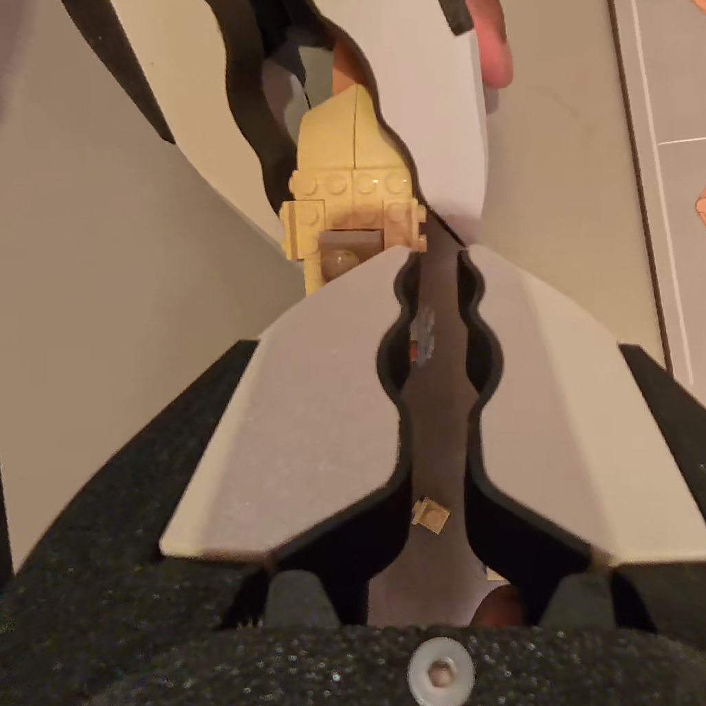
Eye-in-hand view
The spot at pixel (x=346, y=350) lies at roughly 95 mm from the camera.
The depth at the model at pixel (x=351, y=197) is 146 mm.
The depth at the spot at pixel (x=124, y=121) is 220 mm.
The spot at pixel (x=238, y=262) has a depth from the camera of 208 mm.
From where the picture was taken, the spot at pixel (x=371, y=353) is about 93 mm away.
In terms of distance to the camera, between the spot at pixel (x=141, y=49) and the spot at pixel (x=539, y=449) the larger belongs to the spot at pixel (x=141, y=49).
The camera is separated from the spot at pixel (x=636, y=478) by 70 mm.
